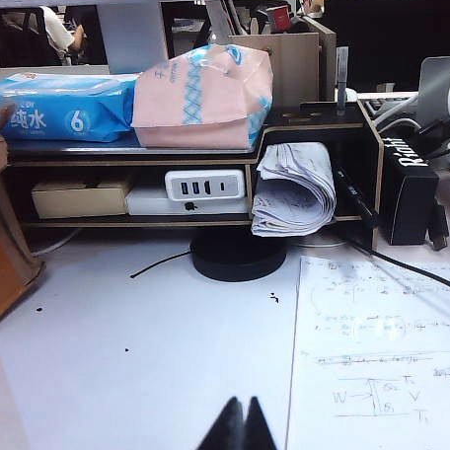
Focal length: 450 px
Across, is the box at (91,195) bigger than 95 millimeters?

nope

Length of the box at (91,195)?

~93 millimeters

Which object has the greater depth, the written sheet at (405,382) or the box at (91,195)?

the box

